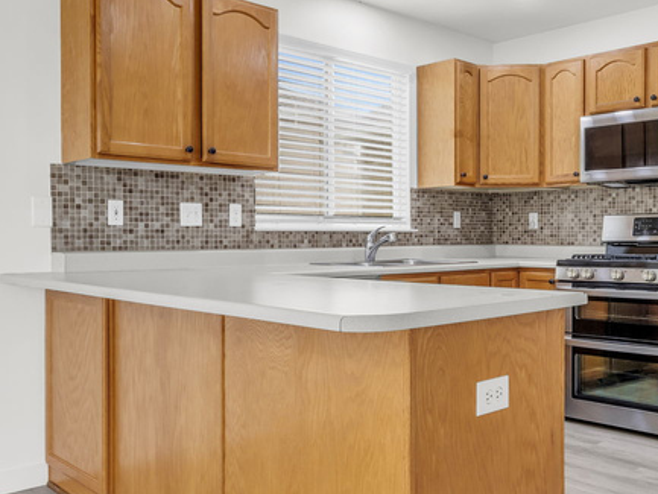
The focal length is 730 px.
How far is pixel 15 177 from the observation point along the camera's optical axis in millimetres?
3096

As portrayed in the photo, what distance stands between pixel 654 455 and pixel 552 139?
2.11 meters

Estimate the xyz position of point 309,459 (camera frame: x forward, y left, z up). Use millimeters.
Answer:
(1734, 44, -506)

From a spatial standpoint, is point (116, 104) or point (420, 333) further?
point (116, 104)

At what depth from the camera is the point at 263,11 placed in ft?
11.5

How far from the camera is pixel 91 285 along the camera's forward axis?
2.51 metres

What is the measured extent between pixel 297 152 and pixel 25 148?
157 cm

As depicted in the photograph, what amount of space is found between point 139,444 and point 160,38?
5.56 feet

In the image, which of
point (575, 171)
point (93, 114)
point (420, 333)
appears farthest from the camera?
point (575, 171)

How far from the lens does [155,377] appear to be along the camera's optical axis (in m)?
2.34

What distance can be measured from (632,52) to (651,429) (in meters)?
2.17

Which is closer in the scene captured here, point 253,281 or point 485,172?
point 253,281

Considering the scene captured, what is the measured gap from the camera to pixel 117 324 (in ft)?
8.56

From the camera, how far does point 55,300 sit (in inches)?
122

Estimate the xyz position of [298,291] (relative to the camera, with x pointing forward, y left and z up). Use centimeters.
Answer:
(202, 8, -12)

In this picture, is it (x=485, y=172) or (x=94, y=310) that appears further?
(x=485, y=172)

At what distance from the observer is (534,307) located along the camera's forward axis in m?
1.69

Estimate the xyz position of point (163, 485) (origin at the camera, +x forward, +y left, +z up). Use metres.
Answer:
(2.30, 0.51, -0.75)

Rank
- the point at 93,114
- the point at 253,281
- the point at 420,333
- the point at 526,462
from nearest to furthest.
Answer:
the point at 420,333
the point at 526,462
the point at 253,281
the point at 93,114

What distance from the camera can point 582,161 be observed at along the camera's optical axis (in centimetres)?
445

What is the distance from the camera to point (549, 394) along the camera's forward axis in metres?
1.88

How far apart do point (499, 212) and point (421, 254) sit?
0.94 m

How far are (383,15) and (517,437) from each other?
3480 millimetres
